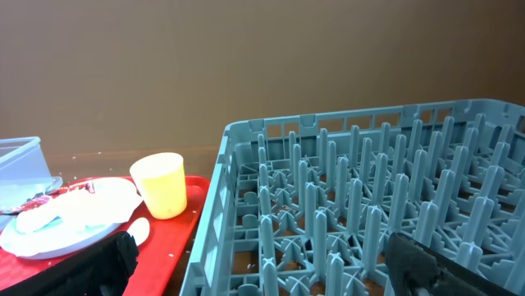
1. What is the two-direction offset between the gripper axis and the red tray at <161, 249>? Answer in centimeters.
left by 13.2; down by 19.8
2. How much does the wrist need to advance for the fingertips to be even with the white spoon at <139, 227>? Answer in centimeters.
22.5
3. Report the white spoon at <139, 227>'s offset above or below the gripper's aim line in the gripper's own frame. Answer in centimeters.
down by 19.1
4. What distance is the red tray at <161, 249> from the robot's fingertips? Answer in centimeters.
30.5
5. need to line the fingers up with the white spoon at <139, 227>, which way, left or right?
left
